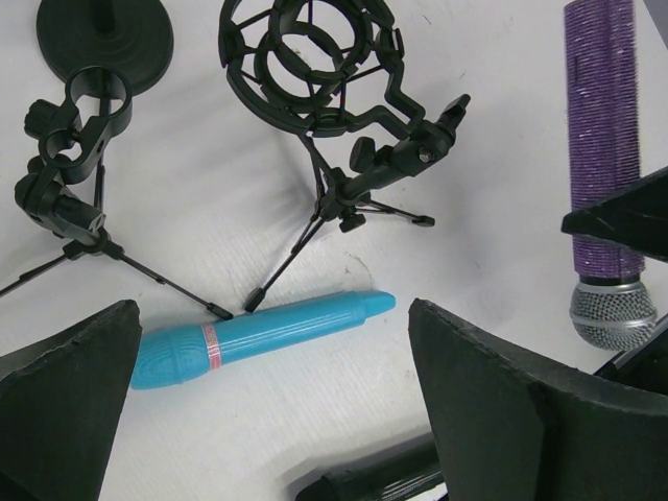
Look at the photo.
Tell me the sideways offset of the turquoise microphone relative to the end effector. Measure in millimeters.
70mm to the left
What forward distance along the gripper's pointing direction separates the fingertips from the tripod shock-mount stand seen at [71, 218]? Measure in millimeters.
51mm
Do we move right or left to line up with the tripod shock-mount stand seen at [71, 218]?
Left
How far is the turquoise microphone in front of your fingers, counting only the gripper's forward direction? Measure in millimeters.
84mm
